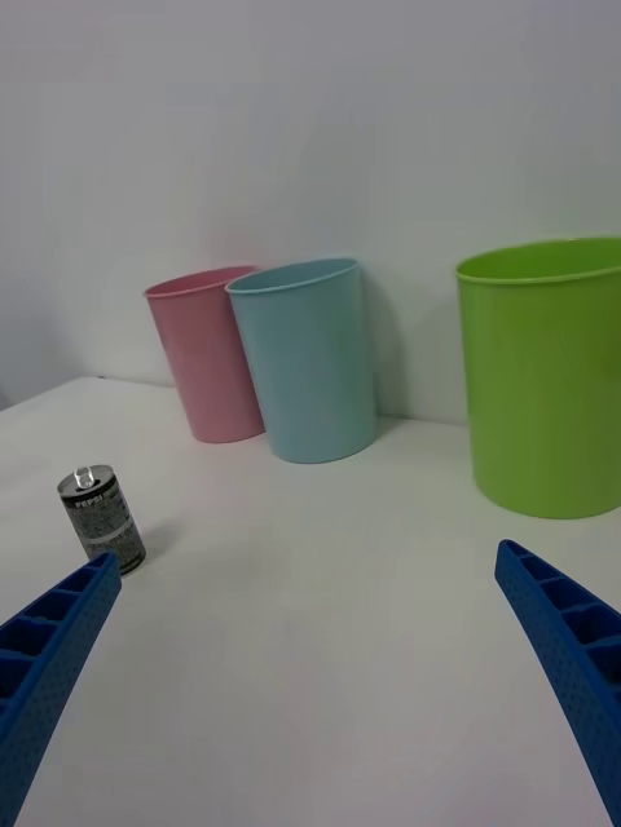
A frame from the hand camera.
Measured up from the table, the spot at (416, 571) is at 0.0 inches.
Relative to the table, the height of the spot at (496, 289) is 8.4 inches.
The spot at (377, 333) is 4.8 inches above the table.
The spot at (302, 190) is 12.1 inches above the table.
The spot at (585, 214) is 9.5 inches above the table.
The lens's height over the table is 12.4 inches.
